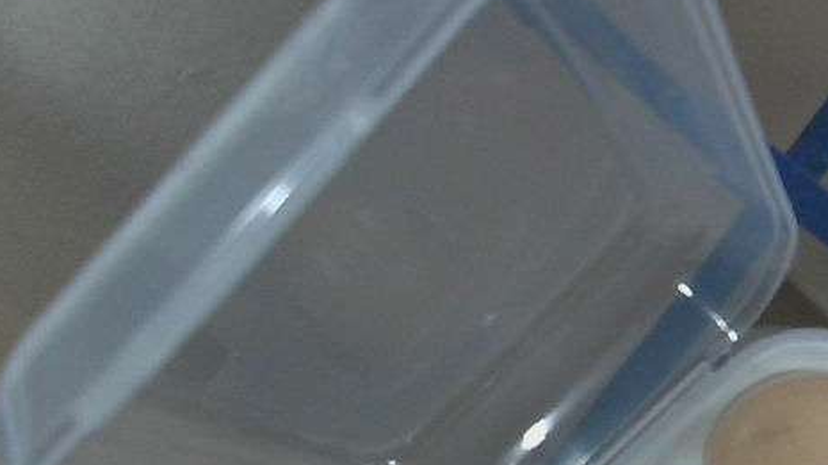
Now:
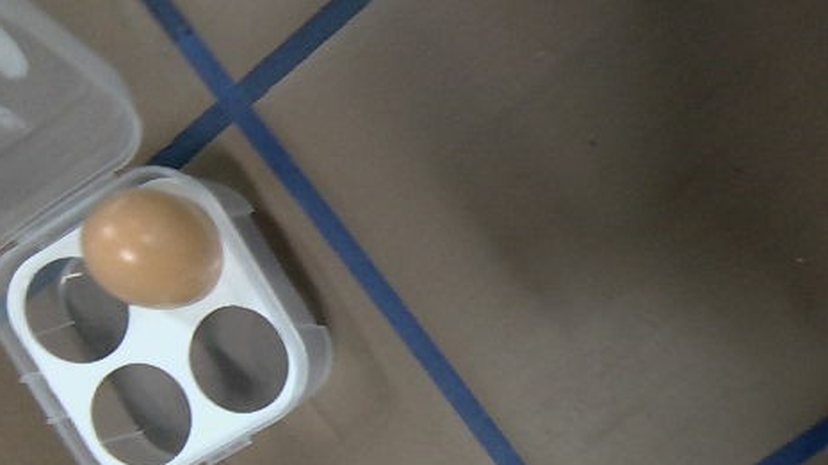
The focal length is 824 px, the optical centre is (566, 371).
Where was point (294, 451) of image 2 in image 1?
out of view
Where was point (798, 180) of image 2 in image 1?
out of view
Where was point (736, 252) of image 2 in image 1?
out of view
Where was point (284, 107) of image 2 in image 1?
out of view
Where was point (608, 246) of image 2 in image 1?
out of view
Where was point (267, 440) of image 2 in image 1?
out of view
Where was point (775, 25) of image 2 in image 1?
out of view
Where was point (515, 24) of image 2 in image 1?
out of view
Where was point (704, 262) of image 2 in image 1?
out of view
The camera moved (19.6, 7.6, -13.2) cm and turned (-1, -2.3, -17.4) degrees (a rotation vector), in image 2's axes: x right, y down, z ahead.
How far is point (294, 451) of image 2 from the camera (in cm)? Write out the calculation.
Same point in image 1: out of view, so can't triangulate
Depth by eye ≈ 34.2 cm
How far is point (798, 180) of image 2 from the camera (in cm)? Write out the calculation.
Same point in image 1: out of view, so can't triangulate
Depth by eye ≈ 30.5 cm
